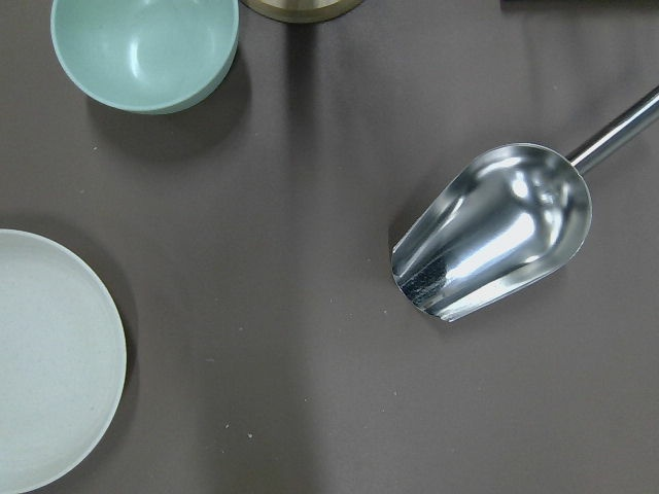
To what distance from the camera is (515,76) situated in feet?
1.253

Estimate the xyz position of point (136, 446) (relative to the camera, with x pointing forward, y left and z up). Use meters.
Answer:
(0.372, 0.152, -0.157)

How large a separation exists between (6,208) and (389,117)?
1.049 feet

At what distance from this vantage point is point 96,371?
0.374 meters

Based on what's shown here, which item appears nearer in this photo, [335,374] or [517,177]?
[517,177]

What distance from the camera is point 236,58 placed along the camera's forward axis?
389 millimetres

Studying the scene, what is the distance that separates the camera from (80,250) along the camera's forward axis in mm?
383

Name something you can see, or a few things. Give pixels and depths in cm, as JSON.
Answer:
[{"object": "plate", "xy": [41, 360], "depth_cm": 37.6}, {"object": "metal scoop", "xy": [495, 232], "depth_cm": 35.0}]

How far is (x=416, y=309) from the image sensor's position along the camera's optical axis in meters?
0.373

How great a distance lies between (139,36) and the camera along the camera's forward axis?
382 millimetres

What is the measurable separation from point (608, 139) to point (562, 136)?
0.157ft

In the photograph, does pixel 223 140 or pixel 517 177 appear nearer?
pixel 517 177

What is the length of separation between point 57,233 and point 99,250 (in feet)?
0.125

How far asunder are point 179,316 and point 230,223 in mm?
84

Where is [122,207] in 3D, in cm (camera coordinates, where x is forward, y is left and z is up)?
(38.4, 16.8, 3.1)

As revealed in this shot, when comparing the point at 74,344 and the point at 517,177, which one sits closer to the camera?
the point at 517,177

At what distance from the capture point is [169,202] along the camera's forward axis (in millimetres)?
383

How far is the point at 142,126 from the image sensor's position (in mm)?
388
